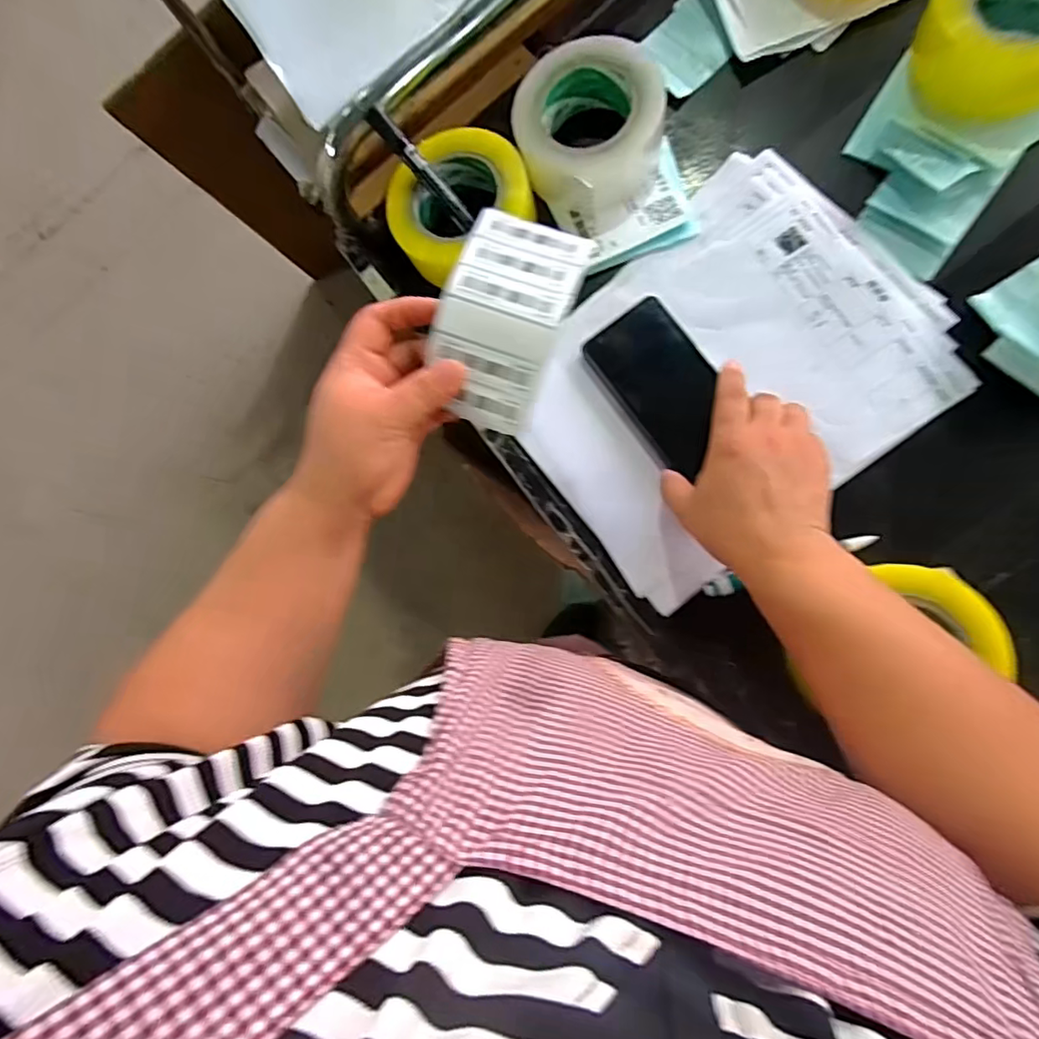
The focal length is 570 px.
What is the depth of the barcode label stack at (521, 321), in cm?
34.3
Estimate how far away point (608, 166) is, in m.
0.465
